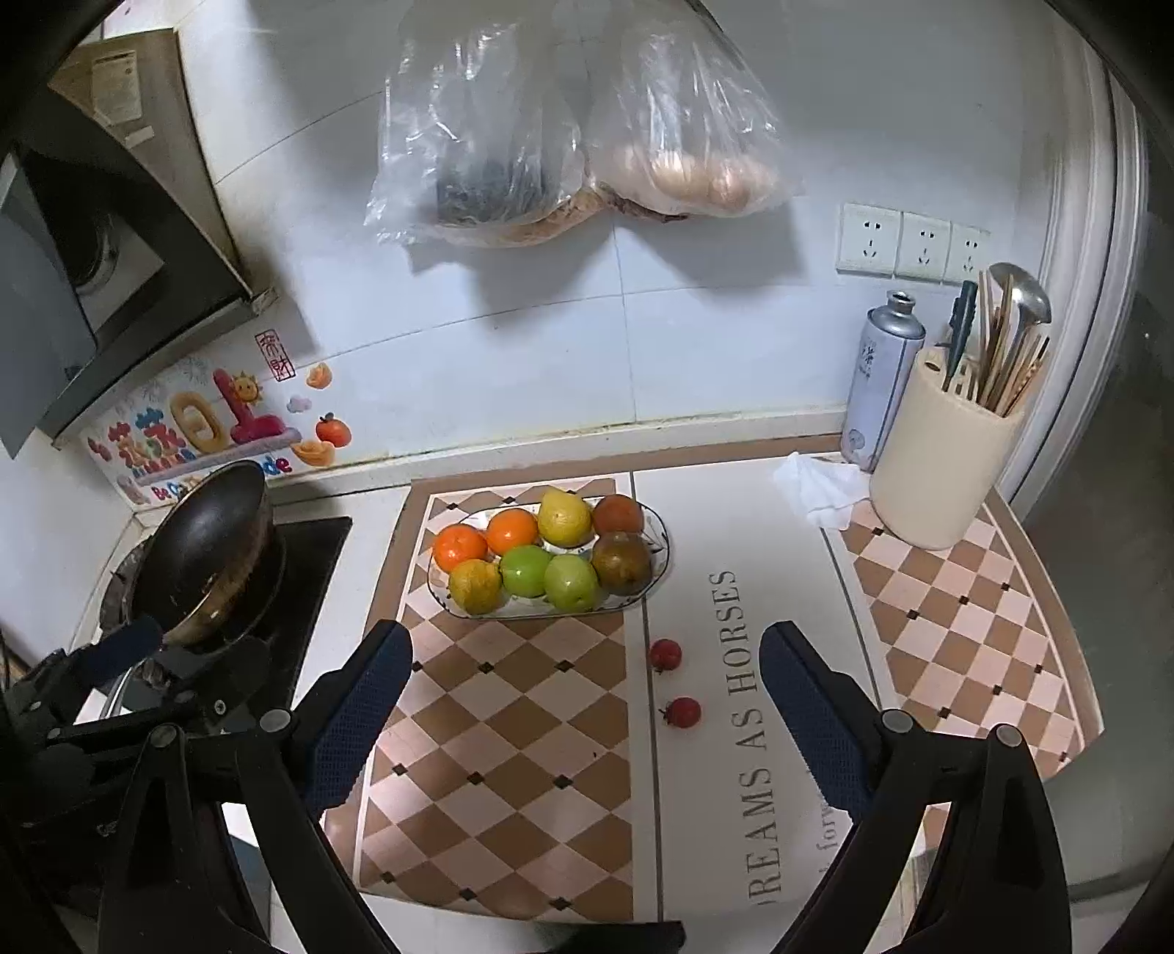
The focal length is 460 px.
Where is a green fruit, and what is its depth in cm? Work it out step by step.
Pixel: (523, 564)
Edges: (518, 596), (528, 544)
Span in pixels = √((528 - 518)² + (596 - 544)²) = 53 px
True span ≈ 5.5 cm
Distance = focal length × true span / span in pixels = 460 × 5.5 / 53 = 47.7 cm
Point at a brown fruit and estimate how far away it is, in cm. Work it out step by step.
Pixel: (621, 558)
Edges: (621, 532), (621, 594)
Span in pixels = 594 - 532 = 62 px
True span ≈ 6.1 cm
Distance = focal length × true span / span in pixels = 460 × 6.1 / 62 = 45.3 cm
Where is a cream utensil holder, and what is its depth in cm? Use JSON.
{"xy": [947, 448], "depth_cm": 35.2}
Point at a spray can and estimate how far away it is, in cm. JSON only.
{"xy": [894, 336], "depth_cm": 40.1}
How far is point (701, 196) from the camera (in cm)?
29.9
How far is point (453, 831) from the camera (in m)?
0.32
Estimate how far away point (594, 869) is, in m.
0.29
